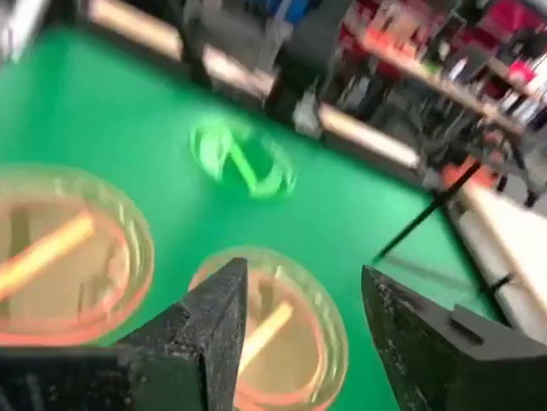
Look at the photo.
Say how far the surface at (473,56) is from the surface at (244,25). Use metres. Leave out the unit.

2.09

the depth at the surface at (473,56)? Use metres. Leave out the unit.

3.28

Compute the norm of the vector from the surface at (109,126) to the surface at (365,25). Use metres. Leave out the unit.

2.92

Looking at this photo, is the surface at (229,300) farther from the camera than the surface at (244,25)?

No.

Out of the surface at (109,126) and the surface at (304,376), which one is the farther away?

surface at (109,126)

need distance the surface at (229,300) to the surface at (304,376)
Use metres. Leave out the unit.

0.26

